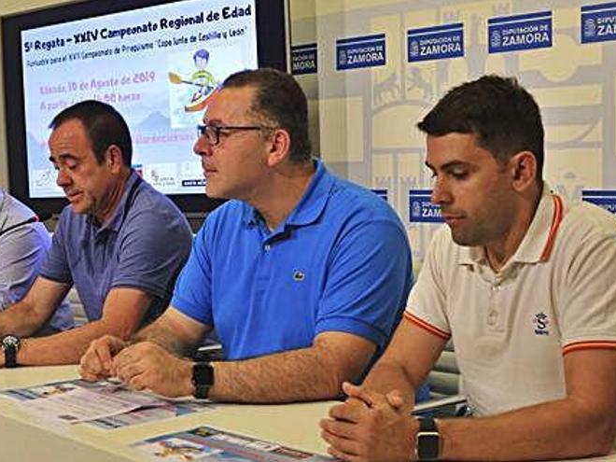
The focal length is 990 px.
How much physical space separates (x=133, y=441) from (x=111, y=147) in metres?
1.26

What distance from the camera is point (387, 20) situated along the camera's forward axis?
3.11m

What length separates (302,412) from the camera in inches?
71.1

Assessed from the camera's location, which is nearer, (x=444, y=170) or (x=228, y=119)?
(x=444, y=170)

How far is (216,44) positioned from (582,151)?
1.41m

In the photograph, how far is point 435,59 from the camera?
9.78 feet

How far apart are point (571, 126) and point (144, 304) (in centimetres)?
122

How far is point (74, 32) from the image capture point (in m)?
4.07

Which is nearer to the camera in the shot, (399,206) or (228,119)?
(228,119)

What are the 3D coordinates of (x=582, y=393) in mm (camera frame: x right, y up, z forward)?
(415, -245, 1516)

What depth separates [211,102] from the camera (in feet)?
7.55

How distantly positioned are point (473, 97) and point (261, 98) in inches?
26.6

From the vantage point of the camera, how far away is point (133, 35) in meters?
3.82

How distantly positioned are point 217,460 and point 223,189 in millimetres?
870

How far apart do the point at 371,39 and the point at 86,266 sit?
1.16 metres

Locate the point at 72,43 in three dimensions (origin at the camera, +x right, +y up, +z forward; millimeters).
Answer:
(-974, 776, 4081)

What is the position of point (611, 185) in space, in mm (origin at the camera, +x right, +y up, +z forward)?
(785, 118, 2596)

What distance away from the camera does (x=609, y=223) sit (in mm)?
1658

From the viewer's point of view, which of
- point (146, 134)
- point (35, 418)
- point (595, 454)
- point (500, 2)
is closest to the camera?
point (595, 454)

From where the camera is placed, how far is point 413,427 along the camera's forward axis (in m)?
1.47

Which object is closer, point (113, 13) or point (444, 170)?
point (444, 170)

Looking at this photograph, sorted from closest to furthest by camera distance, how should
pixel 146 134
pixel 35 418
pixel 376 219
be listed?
pixel 35 418 < pixel 376 219 < pixel 146 134

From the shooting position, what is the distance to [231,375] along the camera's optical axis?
1.88 m
